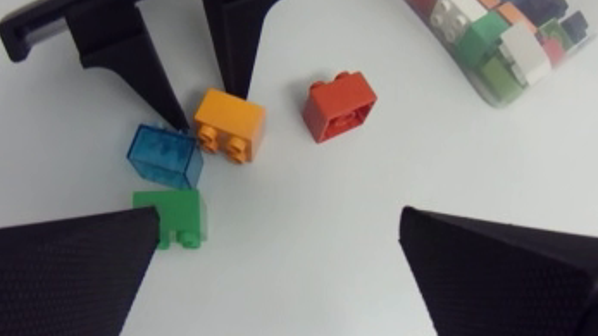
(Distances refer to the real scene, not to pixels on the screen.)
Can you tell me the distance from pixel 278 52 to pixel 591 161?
25.3 centimetres

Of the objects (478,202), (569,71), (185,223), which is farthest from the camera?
(569,71)

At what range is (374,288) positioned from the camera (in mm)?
200

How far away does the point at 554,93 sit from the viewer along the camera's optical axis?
26.1 centimetres

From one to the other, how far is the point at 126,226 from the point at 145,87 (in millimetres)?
103

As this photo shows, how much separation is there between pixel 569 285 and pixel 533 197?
217 millimetres

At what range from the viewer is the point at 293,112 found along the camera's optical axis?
22.9 centimetres

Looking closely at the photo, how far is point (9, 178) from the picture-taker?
0.631 feet

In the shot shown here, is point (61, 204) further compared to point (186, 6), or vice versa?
point (186, 6)

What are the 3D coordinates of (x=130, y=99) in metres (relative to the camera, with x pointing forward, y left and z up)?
(0.219, 0.102, 0.040)

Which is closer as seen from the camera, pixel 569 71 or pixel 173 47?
pixel 173 47

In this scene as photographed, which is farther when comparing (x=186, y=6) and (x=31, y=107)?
(x=186, y=6)

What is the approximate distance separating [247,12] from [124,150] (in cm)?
10.7

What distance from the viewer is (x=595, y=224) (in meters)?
0.226

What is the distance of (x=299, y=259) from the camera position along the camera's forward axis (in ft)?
0.659

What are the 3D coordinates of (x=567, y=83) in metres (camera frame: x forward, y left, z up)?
(0.267, -0.226, 0.062)

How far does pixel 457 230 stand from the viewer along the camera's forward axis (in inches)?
3.04

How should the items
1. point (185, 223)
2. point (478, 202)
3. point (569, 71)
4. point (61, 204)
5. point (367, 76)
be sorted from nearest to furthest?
point (185, 223)
point (61, 204)
point (478, 202)
point (367, 76)
point (569, 71)

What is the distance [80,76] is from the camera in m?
0.220

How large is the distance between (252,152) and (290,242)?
0.051 m

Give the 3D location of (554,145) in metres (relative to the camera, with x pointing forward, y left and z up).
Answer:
(0.244, -0.187, 0.010)

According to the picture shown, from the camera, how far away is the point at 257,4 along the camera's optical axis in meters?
0.162

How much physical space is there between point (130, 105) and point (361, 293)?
169mm
